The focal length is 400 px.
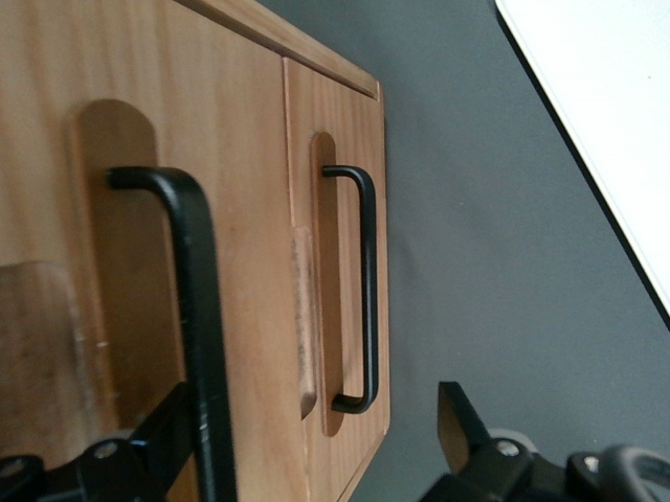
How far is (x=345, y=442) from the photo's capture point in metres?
0.317

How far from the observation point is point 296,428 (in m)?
0.244

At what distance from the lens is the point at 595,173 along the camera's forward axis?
308 millimetres

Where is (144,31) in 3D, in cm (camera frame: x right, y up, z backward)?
(-6.8, 7.6, -13.9)

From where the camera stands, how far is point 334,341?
11.22 inches

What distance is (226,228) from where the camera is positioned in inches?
7.08

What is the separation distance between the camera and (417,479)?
42.6 cm

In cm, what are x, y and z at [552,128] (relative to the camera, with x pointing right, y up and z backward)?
(16.8, 9.8, -31.7)

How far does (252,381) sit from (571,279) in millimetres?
271

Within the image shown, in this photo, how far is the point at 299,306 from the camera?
9.64 inches

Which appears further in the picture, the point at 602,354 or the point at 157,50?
the point at 602,354

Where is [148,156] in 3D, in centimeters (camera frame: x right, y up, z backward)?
(-6.7, 3.3, -14.0)

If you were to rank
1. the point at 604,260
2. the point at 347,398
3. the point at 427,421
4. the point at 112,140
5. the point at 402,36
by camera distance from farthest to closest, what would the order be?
the point at 427,421, the point at 402,36, the point at 604,260, the point at 347,398, the point at 112,140

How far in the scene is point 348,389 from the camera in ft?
1.021

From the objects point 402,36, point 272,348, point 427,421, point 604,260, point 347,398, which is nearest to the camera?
point 272,348

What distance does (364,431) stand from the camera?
1.165 ft

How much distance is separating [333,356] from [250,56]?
19.5 cm

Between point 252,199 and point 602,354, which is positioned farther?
point 602,354

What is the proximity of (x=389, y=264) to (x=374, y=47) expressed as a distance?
203mm

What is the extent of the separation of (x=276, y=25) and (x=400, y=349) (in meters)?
0.313

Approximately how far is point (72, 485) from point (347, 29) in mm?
391

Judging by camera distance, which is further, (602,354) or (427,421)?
(427,421)

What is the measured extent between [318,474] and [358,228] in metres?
0.180
